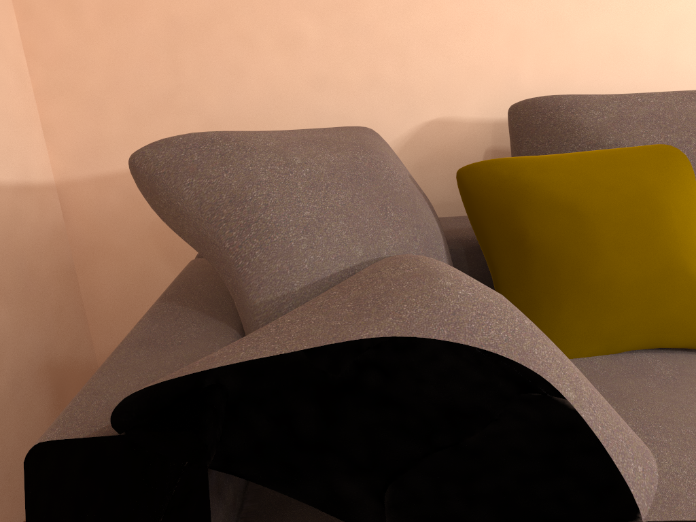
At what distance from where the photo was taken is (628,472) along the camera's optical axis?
88 centimetres

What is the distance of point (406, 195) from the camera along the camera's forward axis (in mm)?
1391

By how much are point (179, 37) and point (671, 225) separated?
1.49 meters

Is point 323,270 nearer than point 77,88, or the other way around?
point 323,270

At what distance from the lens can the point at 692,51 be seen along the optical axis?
1.84 metres

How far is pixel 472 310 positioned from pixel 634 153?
0.79m

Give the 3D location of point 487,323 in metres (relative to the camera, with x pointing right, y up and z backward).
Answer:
(0.21, -0.09, -0.91)

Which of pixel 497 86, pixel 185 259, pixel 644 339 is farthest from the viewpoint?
pixel 185 259

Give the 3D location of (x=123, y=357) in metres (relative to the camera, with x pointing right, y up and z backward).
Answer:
(-0.41, -0.18, -1.09)

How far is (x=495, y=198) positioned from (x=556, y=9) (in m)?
0.80

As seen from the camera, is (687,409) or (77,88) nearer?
(687,409)

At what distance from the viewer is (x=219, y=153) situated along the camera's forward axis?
3.93ft

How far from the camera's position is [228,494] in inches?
37.9

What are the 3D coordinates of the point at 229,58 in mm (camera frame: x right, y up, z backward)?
(-374, 639, -1900)

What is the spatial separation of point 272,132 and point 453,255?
578mm

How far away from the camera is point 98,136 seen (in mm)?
2001

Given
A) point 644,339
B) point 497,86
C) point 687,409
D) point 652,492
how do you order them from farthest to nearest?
point 497,86
point 644,339
point 687,409
point 652,492

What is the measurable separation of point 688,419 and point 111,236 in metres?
1.81

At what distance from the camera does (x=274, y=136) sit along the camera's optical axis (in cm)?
134

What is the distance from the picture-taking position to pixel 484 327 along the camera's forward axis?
90cm

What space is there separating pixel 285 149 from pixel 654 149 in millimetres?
898

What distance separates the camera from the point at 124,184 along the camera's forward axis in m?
2.05

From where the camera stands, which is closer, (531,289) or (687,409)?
(687,409)
